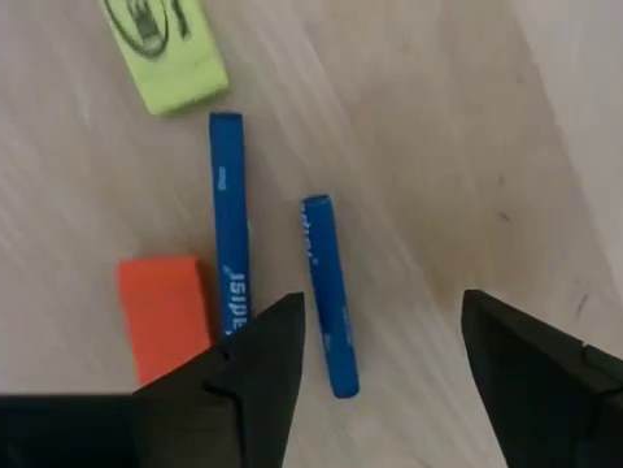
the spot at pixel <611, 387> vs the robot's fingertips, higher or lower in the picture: lower
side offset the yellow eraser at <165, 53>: 52mm to the left
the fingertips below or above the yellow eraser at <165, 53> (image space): below
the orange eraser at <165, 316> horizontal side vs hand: left
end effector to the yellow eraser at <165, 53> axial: 10mm
